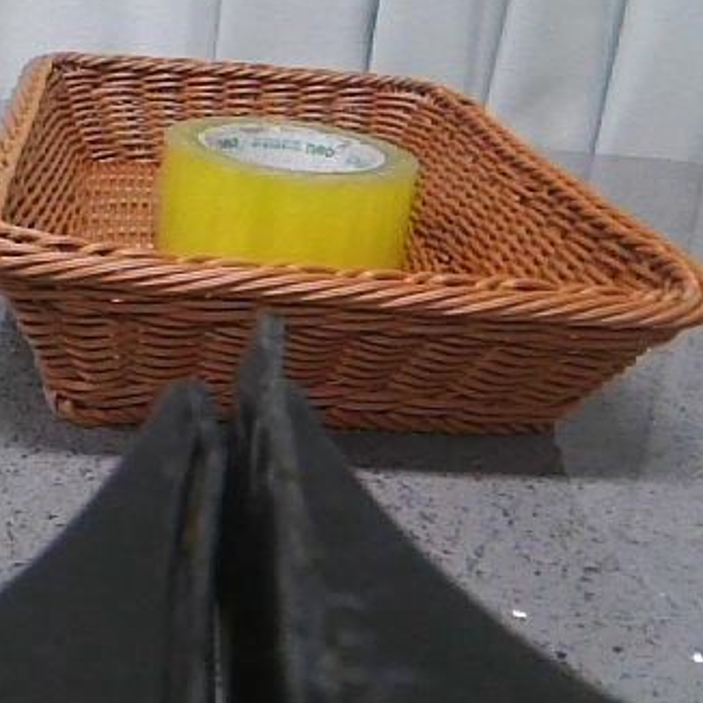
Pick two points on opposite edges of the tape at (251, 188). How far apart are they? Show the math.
Physical size ≈ 10.6 cm
Opposite edges: (158, 179), (411, 203)
Apparent size = √((411 − 158)² + (203 − 179)²) = 254 px
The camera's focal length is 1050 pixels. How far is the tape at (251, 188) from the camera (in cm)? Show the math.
Depth = focal length × physical size ÷ apparent size = 1050 × 10.6 ÷ 254 = 43.8 cm
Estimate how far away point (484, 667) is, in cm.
6.3
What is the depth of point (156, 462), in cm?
9.3
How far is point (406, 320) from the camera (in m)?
0.305
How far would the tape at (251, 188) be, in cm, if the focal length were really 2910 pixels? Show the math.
Depth = focal length × physical size ÷ apparent size = 2910 × 10.6 ÷ 254 = 121.4 cm
